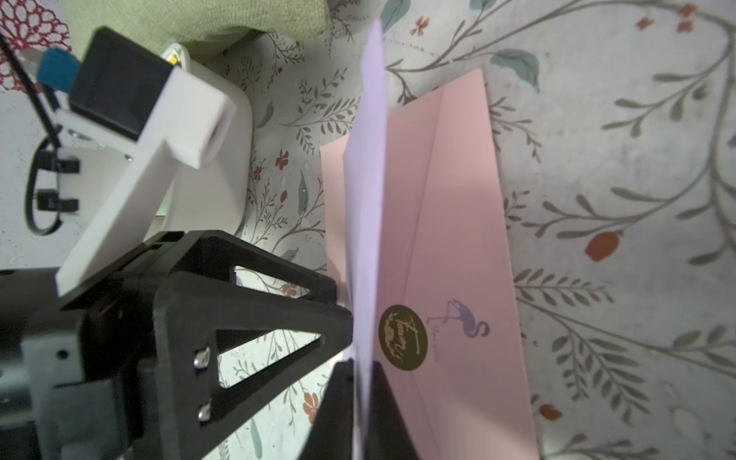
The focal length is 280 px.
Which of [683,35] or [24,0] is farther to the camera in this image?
[24,0]

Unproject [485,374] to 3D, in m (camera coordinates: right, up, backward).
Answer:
(0.050, -0.057, -0.126)

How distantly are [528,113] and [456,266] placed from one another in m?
0.07

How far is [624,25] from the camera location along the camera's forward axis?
0.10 m

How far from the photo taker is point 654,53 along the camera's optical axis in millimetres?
100

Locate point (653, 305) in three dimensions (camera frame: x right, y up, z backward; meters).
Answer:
(0.093, -0.023, -0.097)

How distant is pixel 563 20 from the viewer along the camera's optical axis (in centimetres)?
11.6

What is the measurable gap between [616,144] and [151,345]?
0.574 ft

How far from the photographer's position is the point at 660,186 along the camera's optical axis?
9.7 cm

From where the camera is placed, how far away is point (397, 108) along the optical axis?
0.16m

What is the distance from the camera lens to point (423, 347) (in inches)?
5.62

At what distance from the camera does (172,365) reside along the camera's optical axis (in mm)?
89

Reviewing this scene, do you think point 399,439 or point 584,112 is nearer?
point 399,439

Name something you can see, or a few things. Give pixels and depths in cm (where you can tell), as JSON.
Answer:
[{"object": "white storage box", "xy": [218, 167]}, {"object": "pink sealed envelope", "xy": [458, 233], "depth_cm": 13.6}]

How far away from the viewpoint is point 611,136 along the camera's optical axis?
105 mm

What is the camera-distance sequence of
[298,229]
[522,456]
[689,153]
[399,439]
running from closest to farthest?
[399,439] → [689,153] → [522,456] → [298,229]

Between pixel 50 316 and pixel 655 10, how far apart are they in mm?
218

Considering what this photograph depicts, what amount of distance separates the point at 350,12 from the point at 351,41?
21 millimetres
